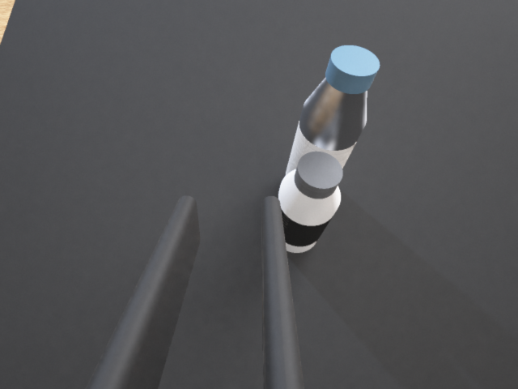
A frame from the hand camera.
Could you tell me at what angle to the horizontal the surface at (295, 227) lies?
roughly 90 deg
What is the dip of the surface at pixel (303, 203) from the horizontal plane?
roughly 63 deg
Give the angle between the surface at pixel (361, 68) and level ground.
roughly 0 deg
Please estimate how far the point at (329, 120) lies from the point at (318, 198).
roughly 5.3 cm
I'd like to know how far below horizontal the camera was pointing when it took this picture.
roughly 59 deg
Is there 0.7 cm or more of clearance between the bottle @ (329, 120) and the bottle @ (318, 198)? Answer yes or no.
no
